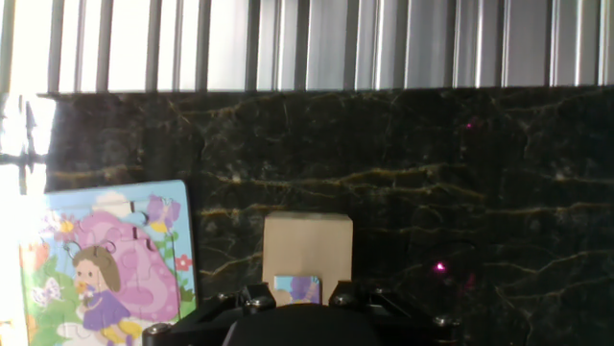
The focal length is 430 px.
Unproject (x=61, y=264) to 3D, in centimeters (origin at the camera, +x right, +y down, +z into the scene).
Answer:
(-19.4, 7.5, 34.0)

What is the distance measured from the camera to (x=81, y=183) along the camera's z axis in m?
0.34

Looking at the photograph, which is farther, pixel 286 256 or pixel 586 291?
pixel 586 291

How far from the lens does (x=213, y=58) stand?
34.7 cm

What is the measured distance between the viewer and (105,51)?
34.8 centimetres

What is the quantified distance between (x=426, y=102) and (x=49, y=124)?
0.30 metres

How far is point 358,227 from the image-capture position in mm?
341

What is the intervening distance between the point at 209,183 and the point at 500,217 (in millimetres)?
230

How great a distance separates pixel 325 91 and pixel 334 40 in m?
0.04

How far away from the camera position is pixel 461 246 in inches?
13.37

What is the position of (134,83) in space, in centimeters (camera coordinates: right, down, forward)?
(-14.0, -6.8, 34.7)

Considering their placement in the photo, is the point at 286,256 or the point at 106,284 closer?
the point at 286,256

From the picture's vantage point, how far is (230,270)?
341 millimetres

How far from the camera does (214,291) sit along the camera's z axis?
34.1cm

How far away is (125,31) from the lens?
0.35 m

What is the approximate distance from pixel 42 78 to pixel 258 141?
0.589 ft

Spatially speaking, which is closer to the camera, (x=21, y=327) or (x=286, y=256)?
(x=286, y=256)

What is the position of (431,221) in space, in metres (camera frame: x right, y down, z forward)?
(0.095, 0.041, 0.340)

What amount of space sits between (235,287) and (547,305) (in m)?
0.24

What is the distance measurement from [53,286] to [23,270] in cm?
2.7

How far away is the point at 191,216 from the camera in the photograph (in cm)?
34.3
